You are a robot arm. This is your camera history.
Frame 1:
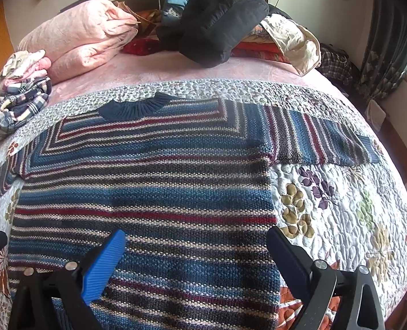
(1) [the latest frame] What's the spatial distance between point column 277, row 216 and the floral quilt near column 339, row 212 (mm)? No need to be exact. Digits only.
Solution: 132
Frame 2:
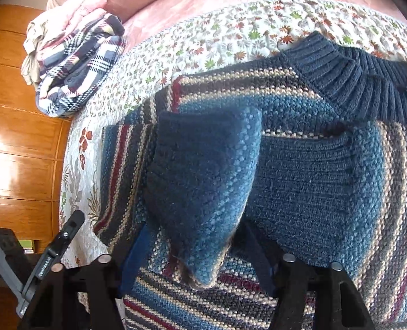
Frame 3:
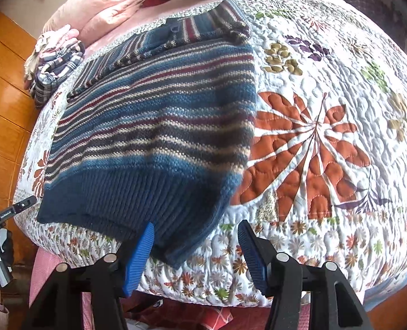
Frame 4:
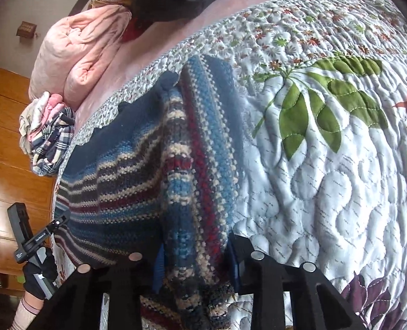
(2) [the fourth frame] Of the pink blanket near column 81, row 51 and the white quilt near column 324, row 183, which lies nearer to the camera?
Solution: white quilt
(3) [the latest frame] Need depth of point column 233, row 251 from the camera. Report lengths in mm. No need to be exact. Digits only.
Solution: 80
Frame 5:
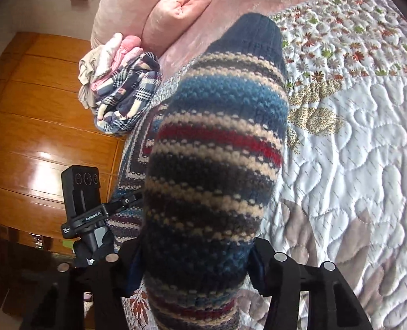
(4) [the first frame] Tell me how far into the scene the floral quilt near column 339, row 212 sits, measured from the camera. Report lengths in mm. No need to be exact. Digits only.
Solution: 234
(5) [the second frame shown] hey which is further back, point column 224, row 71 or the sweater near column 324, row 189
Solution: point column 224, row 71
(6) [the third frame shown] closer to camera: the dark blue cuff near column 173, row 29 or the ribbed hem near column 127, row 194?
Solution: ribbed hem
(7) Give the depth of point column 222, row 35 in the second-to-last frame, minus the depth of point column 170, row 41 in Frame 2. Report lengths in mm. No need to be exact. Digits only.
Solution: -32
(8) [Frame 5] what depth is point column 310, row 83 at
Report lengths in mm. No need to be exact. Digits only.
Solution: 130
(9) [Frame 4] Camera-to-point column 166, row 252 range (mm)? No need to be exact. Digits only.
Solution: 88
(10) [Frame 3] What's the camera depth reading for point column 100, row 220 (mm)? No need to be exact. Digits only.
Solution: 205
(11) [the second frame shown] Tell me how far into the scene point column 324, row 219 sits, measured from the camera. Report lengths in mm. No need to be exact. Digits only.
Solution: 83
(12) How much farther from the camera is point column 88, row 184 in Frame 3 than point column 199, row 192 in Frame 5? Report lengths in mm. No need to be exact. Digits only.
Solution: 163
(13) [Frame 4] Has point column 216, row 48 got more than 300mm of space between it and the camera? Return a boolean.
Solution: false
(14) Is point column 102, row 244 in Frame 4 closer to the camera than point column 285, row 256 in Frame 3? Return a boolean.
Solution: false
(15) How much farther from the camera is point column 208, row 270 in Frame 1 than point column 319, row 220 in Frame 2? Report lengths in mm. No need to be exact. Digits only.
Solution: 102
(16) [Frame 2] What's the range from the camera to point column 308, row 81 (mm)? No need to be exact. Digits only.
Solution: 104
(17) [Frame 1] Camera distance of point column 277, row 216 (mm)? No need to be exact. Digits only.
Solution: 236
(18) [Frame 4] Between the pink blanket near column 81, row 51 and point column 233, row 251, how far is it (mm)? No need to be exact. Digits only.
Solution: 811
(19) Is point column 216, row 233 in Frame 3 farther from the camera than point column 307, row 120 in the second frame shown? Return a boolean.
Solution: true
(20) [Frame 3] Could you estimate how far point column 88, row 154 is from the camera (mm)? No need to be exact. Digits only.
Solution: 265
